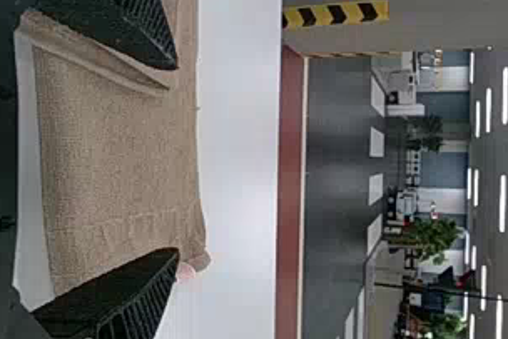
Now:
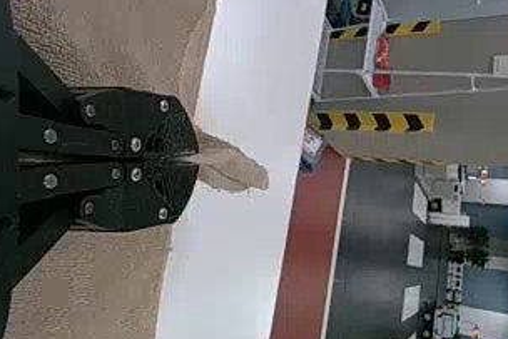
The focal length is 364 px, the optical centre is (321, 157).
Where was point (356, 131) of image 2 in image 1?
[312, 26]
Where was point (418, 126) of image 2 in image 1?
[373, 15]
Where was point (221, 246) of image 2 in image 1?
[235, 112]
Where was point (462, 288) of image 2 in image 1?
[419, 172]
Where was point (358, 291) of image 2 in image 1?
[328, 182]
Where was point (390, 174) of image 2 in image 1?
[347, 71]
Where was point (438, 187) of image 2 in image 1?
[394, 80]
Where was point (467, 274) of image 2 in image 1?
[423, 159]
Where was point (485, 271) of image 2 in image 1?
[439, 154]
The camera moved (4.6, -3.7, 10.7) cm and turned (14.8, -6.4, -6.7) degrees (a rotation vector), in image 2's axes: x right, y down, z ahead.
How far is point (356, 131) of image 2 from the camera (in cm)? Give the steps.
In image 1: (312, 26)
Lens distortion: small
Corrected for the turn = (312, 26) rotated by (-14.8, 6.4, 6.7) degrees = (362, 127)
Disparity in x = 362 − 356 = 6 px, too small to triangulate
Estimated depth ≈ 231.2 cm
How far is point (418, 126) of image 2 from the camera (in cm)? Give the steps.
In image 1: (373, 15)
Lens distortion: small
Corrected for the turn = (373, 15) rotated by (-14.8, 6.4, 6.7) degrees = (421, 122)
Disparity in y = 122 − 126 = -4 px, too small to triangulate
Estimated depth ≈ 211.9 cm
